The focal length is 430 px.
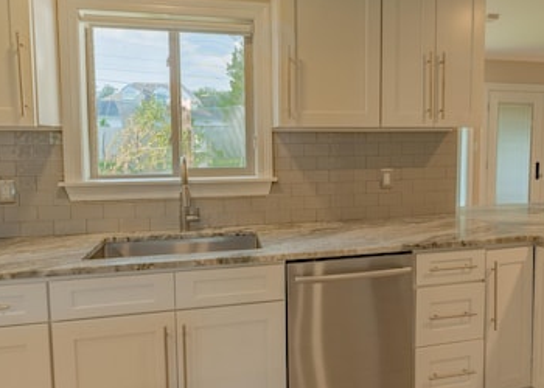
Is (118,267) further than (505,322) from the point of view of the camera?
No

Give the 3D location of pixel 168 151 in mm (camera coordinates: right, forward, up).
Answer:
(-575, 2545, 250)

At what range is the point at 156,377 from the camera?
1893mm

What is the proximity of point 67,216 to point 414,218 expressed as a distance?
1968 millimetres

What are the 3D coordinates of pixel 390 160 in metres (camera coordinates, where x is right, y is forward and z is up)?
(0.75, 2.63, 0.21)

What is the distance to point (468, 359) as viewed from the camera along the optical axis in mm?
2142

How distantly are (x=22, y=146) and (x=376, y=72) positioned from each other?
6.11 feet

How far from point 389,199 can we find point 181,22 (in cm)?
160

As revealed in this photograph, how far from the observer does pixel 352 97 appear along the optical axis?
7.32 feet

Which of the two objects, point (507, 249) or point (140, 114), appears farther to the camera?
point (140, 114)

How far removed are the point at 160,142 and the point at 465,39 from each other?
1.81 meters

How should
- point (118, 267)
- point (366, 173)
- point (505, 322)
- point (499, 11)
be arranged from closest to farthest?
point (118, 267) < point (505, 322) < point (366, 173) < point (499, 11)

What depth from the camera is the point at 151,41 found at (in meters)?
2.47

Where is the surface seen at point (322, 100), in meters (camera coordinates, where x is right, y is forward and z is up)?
(0.27, 2.21, 0.49)

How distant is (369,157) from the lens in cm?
261

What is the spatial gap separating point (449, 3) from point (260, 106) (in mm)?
1189

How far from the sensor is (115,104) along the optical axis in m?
2.48

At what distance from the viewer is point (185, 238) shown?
2.39m

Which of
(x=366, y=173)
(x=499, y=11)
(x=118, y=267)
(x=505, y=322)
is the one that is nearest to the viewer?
(x=118, y=267)

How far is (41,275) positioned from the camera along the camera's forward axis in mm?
1774

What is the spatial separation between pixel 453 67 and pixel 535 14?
5.64 ft

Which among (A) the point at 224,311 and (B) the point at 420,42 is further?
(B) the point at 420,42

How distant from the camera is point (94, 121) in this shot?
2449 mm
